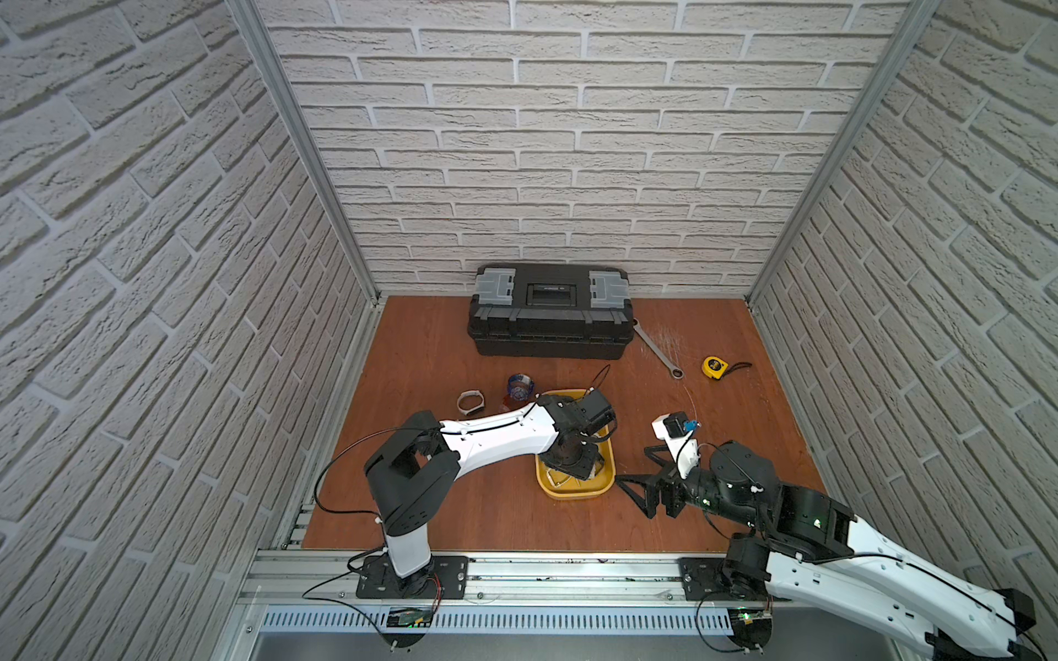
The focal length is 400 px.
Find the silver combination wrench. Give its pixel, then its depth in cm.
(676, 373), 105.4 cm
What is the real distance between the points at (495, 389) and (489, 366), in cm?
7.7
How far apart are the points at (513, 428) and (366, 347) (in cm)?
74.2
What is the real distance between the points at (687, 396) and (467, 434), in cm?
69.3
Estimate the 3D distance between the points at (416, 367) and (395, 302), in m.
0.274
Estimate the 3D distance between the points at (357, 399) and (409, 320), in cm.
27.6
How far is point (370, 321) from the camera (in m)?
1.224
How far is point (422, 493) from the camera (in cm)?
44.9
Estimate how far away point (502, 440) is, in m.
0.539
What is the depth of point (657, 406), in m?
0.998
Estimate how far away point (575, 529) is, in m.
0.817
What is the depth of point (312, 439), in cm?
97.2
